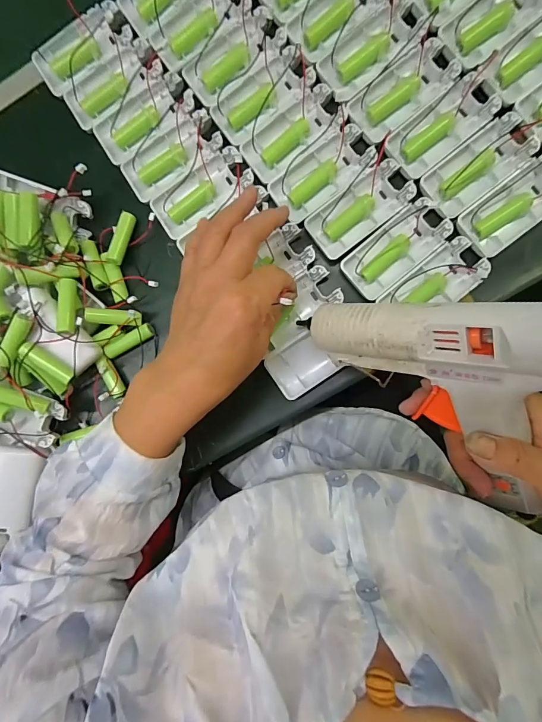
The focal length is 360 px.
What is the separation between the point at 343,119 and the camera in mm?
318

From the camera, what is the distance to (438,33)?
307 mm

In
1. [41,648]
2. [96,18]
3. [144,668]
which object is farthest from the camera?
[96,18]

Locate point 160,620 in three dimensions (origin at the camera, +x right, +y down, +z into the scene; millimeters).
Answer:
(-66, 156, 219)

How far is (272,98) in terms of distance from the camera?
33.0cm

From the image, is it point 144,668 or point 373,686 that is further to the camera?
point 144,668

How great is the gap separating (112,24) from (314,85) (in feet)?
0.657

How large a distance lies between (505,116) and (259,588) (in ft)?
1.308

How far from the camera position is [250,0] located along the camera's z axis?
32.5 centimetres

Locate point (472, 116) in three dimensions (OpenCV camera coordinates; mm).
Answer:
(174, -211, 314)

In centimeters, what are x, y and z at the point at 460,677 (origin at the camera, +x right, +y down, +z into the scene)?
(8.8, 14.6, 16.9)

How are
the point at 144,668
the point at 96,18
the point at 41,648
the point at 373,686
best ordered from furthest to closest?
the point at 96,18
the point at 41,648
the point at 144,668
the point at 373,686

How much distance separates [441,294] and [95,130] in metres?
0.355

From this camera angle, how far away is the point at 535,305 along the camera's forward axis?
0.189m

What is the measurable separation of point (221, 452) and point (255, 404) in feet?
0.192

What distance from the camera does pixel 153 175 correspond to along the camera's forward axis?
0.344m

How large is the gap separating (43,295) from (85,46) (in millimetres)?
240

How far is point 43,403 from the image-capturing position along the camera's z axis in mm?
333

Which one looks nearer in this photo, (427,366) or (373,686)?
(373,686)

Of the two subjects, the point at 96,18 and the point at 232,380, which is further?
the point at 96,18

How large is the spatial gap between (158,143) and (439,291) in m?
0.289

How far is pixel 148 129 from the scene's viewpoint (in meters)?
0.339

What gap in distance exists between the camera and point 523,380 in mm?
209
